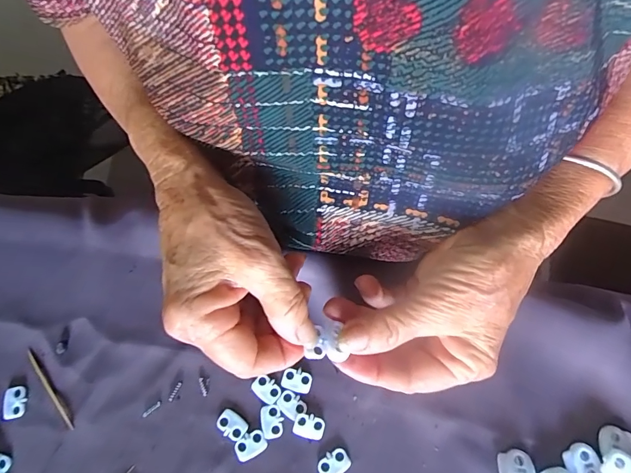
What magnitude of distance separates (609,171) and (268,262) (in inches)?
7.71

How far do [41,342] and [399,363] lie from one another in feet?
0.76

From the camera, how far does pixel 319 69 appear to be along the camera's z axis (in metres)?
0.17

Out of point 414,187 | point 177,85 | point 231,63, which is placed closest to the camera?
point 231,63

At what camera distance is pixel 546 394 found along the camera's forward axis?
9.92 inches

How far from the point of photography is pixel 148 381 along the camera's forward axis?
259mm

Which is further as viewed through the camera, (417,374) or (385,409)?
(385,409)

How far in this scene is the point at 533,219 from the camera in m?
0.21

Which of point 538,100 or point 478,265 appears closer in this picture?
point 538,100

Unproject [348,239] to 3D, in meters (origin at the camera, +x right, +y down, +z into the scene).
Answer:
(0.021, 0.002, 0.257)

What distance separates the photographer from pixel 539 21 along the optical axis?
0.15m

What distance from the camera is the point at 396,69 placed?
0.16m

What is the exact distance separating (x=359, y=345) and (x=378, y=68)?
13.7 centimetres

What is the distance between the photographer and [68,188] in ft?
1.99

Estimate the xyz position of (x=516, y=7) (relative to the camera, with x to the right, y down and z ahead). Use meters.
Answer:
(0.072, -0.082, 0.143)

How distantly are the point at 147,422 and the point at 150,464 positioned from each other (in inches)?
0.92

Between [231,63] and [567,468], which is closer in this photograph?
[231,63]

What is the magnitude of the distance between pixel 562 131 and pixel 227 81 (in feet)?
0.53

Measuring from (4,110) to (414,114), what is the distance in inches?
29.52

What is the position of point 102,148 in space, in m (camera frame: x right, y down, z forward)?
(-0.345, -0.143, 0.647)

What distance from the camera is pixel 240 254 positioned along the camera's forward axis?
189 mm

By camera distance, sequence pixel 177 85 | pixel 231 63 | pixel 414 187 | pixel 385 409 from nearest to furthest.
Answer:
pixel 231 63 < pixel 177 85 < pixel 414 187 < pixel 385 409

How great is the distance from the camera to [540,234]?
8.23 inches
